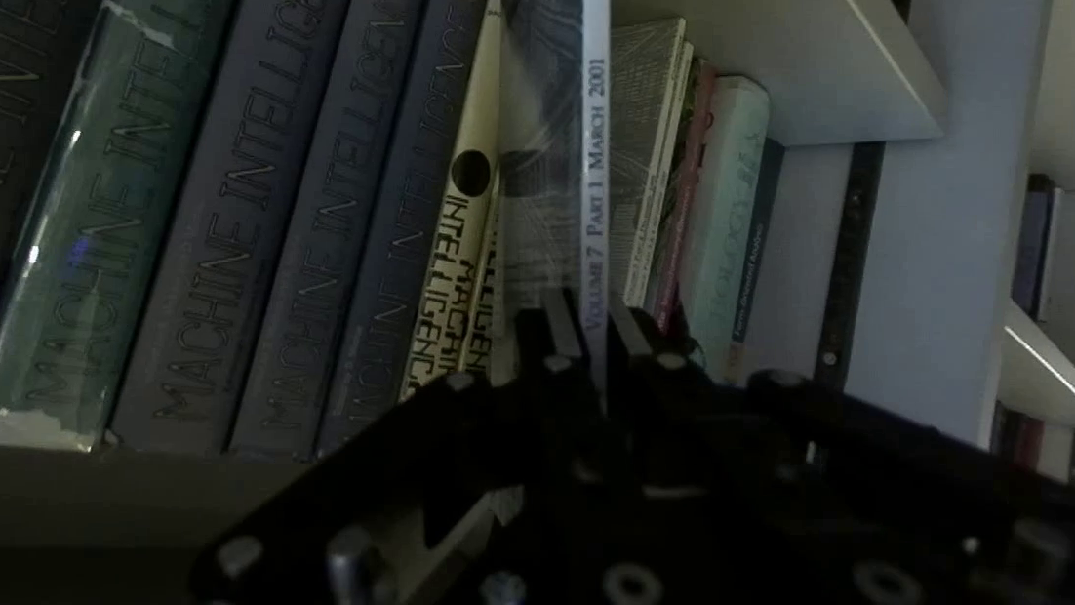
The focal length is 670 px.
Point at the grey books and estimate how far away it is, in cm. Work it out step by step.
Position in the image: (257, 195)
Opposite edges: (193, 157), (296, 188)
Apparent size = √((296 - 193)² + (188 - 157)²) = 108 px
Actual size ≈ 4.1 cm
Distance = focal length · actual size / apparent size = 670 · 4.1 / 108 = 25.4 cm
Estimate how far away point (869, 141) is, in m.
0.407
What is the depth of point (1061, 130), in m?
0.904
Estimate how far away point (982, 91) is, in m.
0.377
